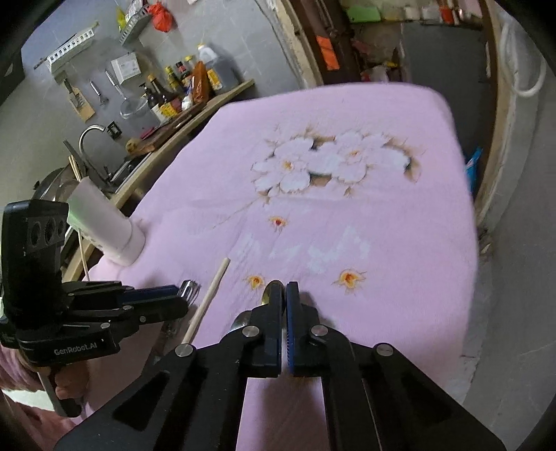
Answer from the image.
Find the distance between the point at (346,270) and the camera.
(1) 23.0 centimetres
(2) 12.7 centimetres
2
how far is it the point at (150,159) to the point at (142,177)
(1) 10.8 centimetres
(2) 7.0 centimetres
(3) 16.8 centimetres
2
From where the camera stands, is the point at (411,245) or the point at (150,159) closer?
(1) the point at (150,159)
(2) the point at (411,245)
2
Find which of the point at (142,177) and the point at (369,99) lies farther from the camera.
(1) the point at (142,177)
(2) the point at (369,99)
1
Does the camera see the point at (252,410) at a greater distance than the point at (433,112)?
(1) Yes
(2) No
2
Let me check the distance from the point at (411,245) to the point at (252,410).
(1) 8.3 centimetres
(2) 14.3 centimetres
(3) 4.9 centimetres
2
